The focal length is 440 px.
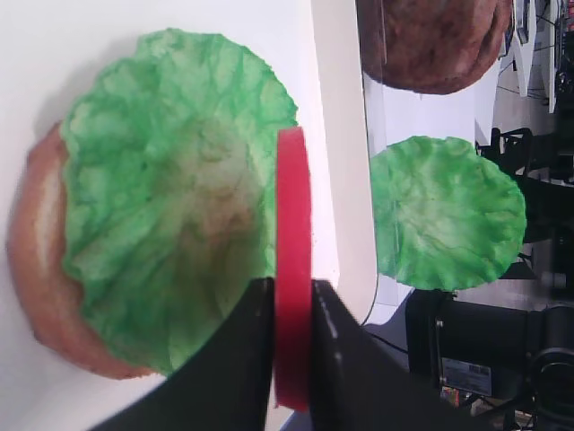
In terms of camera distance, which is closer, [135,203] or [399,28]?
[135,203]

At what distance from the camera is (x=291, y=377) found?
10.5cm

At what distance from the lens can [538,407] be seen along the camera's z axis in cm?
44.0

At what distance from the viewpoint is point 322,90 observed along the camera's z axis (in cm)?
26.5

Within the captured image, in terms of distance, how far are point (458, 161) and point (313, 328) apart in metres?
0.231

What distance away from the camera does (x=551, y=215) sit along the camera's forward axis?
2.826m

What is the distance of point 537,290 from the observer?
375.3cm

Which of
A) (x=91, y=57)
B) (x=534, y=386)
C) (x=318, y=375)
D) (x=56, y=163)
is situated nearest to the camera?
(x=318, y=375)

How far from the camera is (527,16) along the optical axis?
4.849 feet

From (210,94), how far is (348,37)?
125 mm

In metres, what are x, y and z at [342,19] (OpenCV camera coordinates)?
(0.031, -0.100, 0.250)

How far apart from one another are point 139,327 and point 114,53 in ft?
0.297

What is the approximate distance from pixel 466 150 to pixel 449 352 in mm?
276

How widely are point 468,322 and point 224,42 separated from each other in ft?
1.382

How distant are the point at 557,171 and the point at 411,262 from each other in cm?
379.4

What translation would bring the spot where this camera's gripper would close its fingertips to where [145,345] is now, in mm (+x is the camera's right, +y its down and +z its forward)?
(-46, 19, 18)

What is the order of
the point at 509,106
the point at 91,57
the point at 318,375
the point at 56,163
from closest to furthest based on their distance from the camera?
1. the point at 318,375
2. the point at 56,163
3. the point at 91,57
4. the point at 509,106

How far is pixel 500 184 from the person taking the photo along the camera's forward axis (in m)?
0.289

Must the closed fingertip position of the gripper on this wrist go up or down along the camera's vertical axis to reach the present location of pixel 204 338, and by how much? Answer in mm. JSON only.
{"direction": "down", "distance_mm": 24}

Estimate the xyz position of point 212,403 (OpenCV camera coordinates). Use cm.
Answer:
(-1.1, 3.0, 6.4)

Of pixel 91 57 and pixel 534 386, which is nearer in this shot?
pixel 91 57

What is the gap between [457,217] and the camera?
31.0 centimetres

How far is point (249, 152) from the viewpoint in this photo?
0.177 metres

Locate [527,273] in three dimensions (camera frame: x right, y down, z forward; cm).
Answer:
(185.4, 59.6, 342.9)

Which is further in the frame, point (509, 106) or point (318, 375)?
point (509, 106)

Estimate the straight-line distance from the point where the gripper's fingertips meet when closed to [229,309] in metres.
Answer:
0.058

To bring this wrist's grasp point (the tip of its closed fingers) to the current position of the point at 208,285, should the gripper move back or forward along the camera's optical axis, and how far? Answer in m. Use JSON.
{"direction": "forward", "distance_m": 0.040}
